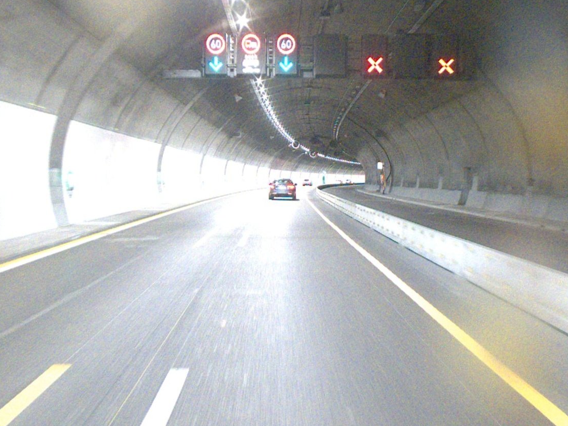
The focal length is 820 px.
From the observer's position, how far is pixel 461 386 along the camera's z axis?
20.4ft

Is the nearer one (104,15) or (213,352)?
(213,352)

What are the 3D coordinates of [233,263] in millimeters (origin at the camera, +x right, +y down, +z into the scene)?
(-882, 837, 14509)

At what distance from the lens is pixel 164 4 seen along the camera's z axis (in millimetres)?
24302

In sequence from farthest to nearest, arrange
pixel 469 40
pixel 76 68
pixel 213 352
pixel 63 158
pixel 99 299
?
1. pixel 469 40
2. pixel 63 158
3. pixel 76 68
4. pixel 99 299
5. pixel 213 352

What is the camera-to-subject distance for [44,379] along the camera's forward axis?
624cm

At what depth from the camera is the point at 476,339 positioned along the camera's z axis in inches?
306

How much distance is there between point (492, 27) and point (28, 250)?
18.4 meters

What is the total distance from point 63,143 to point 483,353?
19368 mm

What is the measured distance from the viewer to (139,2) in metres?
22.5

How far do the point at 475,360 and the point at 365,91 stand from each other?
5249cm

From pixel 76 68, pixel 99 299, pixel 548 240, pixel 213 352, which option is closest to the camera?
pixel 213 352

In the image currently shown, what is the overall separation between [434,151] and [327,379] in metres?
49.9

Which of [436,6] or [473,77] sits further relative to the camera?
[473,77]

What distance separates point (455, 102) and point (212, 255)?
28.3 meters

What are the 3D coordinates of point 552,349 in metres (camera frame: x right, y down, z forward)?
(2.40, 1.16, 7.42)

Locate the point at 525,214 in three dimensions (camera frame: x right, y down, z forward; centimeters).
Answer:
(953, 7, 3246)

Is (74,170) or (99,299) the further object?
(74,170)

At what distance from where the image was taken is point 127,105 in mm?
30849

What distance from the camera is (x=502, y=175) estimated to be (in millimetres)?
38543

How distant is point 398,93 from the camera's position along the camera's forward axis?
5154 centimetres

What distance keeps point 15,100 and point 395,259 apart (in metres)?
9.72

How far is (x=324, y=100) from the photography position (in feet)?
243
